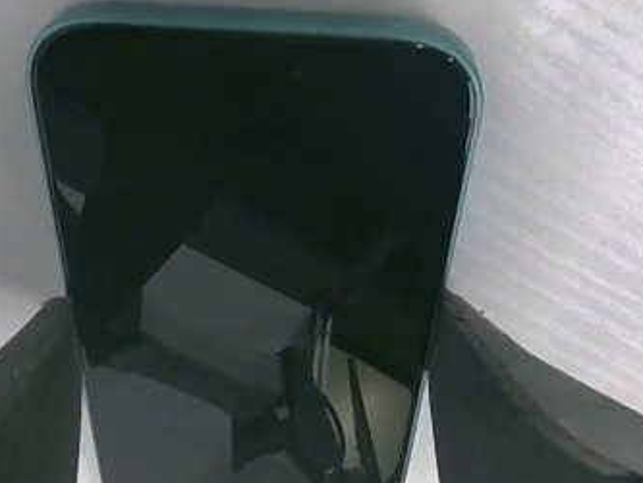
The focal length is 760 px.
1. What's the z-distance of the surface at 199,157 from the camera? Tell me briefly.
Roughly 122 mm from the viewpoint.
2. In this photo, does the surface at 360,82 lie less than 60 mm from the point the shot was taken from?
No.
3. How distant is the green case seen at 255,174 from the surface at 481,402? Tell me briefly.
It comes to 50 mm.
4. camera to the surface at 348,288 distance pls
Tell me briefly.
Estimated at 139 mm.
